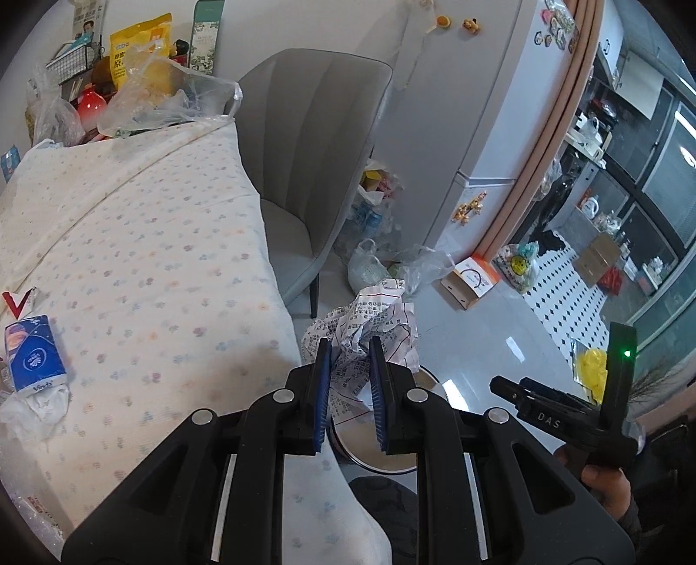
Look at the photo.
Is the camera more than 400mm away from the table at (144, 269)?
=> no
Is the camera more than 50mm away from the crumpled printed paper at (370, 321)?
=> yes
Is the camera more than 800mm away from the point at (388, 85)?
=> no
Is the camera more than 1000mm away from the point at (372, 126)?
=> no
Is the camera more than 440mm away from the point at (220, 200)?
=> no
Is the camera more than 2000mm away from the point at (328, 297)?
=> no
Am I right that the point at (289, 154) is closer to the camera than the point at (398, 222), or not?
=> yes
